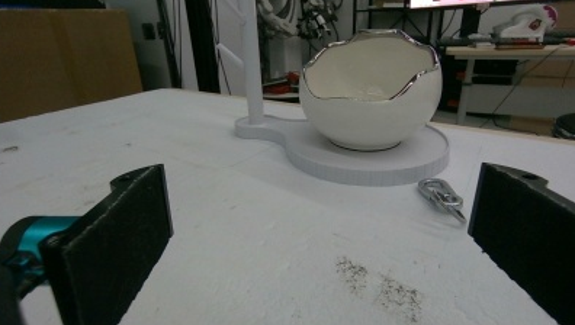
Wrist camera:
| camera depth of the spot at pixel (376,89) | 35 cm |
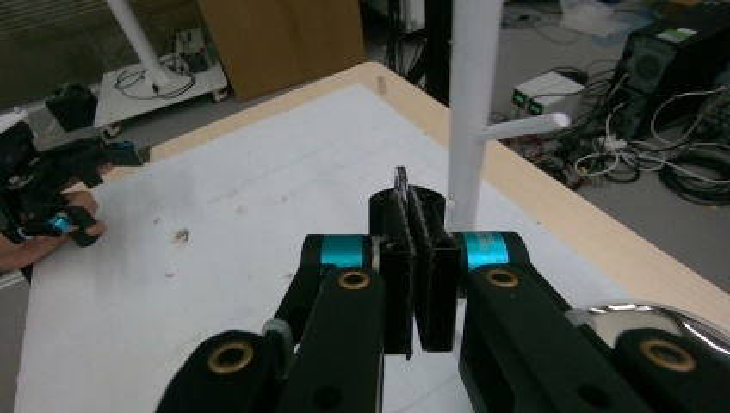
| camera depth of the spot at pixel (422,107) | 58 cm |
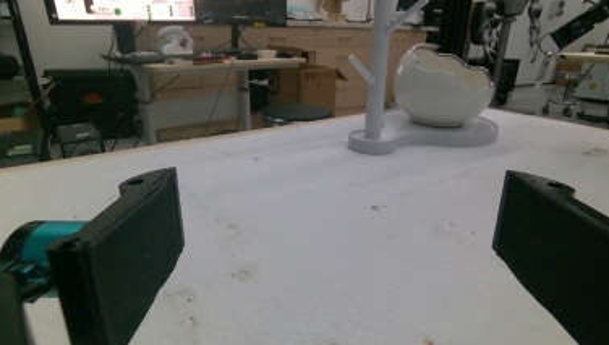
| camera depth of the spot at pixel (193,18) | 143 cm |
